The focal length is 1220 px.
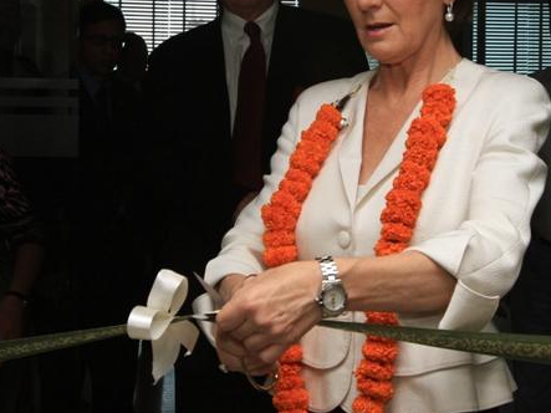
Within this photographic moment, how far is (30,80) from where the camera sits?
12.5 feet

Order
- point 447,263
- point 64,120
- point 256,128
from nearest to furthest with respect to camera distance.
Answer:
point 447,263, point 256,128, point 64,120

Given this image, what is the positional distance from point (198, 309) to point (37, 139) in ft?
6.53

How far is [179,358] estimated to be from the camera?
3.15 m

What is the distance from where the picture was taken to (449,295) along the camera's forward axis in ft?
5.86

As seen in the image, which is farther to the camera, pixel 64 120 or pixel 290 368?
pixel 64 120

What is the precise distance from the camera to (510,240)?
5.76ft

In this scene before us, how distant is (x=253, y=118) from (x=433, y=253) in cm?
127

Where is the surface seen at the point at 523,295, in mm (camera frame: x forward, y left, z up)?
(3184, -648, -233)

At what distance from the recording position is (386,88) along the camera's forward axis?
2.02 meters

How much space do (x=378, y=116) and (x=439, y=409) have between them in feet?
1.59

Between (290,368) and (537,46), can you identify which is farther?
(537,46)

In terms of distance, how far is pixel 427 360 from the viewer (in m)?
1.89

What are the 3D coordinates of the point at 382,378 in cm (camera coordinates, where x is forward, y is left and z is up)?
(185, -16, -26)

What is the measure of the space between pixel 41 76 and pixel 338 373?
216 centimetres

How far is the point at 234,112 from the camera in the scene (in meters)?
2.98

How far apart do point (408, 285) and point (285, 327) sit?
0.61ft

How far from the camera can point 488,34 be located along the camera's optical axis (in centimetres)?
343

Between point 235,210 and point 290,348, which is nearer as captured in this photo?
point 290,348

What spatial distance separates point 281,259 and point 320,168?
0.16m

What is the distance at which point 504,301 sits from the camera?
10.7ft

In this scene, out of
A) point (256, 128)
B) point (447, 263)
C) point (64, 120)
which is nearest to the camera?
point (447, 263)

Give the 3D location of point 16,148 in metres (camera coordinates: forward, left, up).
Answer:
(3.79, 0.79, 0.18)
